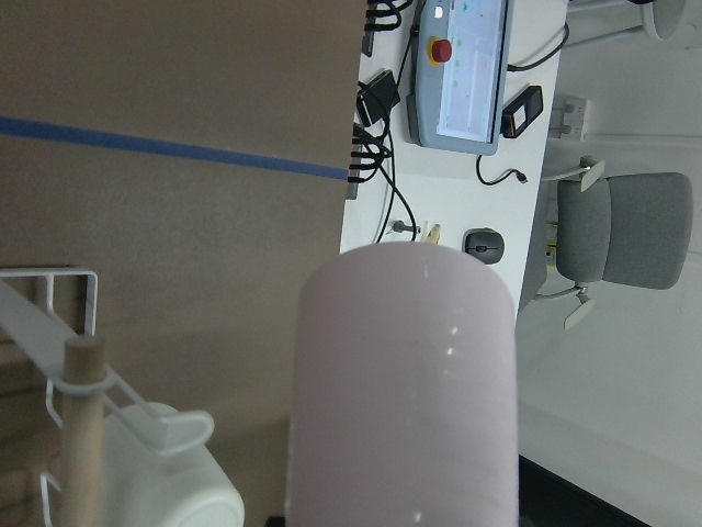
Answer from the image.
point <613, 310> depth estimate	86.5 in
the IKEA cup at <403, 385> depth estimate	5.2 in
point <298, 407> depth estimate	5.8 in
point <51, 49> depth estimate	11.9 in
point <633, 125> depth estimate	80.2 in
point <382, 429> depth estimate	5.0 in
